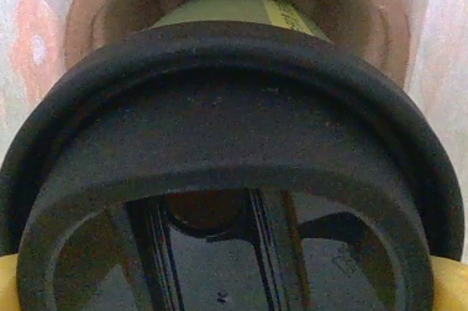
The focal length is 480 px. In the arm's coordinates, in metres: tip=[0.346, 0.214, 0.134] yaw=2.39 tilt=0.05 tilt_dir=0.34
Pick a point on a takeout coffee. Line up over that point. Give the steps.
Takeout coffee: pixel (229, 164)
Spot straight below the gripper: (229, 279)
Error right in the picture ≈ 0.000 m
Error up in the picture ≈ 0.035 m
Picture right, in the arm's axes = (cos(yaw), sin(yaw)) = (cos(2.39), sin(2.39)) = (-0.731, 0.683)
Picture up, in the arm's axes = (-sin(yaw), cos(yaw)) = (-0.683, -0.731)
Move = error right * picture right + error up * picture up = 0.000 * (-0.731, 0.683) + 0.035 * (-0.683, -0.731) = (-0.024, -0.026) m
New position = tip + move = (0.346, 0.214) + (-0.024, -0.026) = (0.322, 0.188) m
Length of the move = sqrt((-0.024)^2 + (-0.026)^2) = 0.035 m
Lined up already (within 0.02 m)? 0.035 >= 0.02, so no
